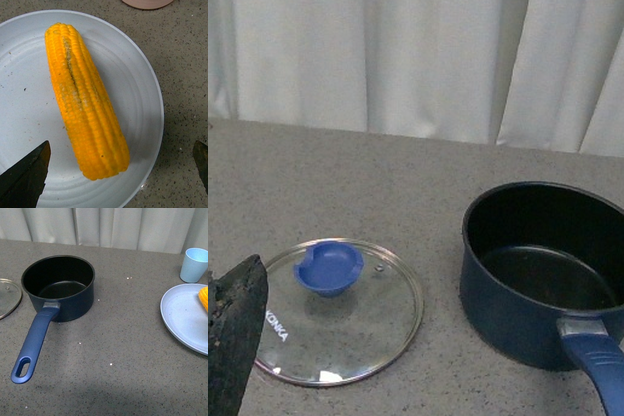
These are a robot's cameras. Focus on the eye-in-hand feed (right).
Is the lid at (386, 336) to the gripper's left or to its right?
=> Left.
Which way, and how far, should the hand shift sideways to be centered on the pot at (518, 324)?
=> 66 millimetres to the right.
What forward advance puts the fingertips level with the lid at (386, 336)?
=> 220 millimetres.
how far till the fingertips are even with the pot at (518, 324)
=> 193 millimetres.
